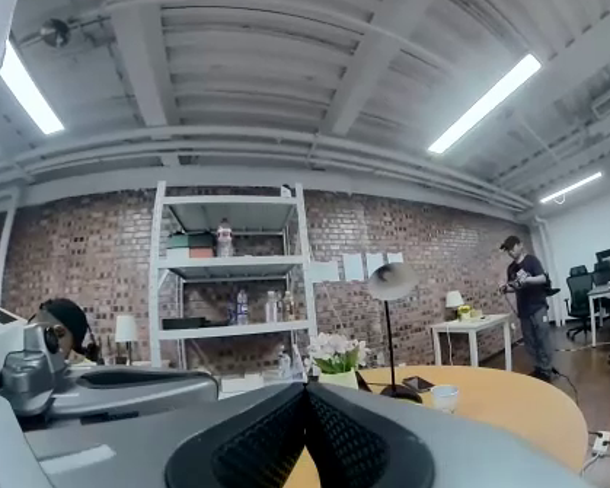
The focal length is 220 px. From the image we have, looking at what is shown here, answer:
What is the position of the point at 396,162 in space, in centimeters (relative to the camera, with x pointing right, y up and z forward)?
(105.2, 96.5, 241.3)

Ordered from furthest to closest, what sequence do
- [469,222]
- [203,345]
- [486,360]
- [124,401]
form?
[469,222] > [486,360] > [203,345] > [124,401]

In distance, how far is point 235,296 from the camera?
179.5 cm

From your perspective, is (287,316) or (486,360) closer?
(287,316)

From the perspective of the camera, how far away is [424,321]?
221.1 cm

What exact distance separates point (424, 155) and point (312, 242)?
2.06m

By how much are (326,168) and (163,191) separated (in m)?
1.76

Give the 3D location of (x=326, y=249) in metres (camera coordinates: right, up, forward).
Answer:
(0.217, -0.056, 2.172)

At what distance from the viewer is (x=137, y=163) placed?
2.00m

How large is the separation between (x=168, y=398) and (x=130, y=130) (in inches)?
86.61

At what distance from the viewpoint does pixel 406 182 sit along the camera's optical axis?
2826 millimetres

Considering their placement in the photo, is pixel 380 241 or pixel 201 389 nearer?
pixel 201 389

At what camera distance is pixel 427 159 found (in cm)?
275.0

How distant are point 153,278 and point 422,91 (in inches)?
107.29

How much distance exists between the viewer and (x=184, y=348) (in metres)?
1.50

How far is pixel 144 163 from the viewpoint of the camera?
2.02 metres

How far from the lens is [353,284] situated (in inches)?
83.55

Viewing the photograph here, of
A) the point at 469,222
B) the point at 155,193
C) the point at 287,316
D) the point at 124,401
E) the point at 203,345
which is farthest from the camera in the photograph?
the point at 469,222

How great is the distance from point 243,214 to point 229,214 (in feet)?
0.36

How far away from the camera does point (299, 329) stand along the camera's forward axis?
185.0 centimetres

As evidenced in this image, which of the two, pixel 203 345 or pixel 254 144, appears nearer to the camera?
pixel 203 345

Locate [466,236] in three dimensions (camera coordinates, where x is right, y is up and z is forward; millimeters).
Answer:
(2416, 173, 2874)

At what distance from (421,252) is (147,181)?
10.284 ft
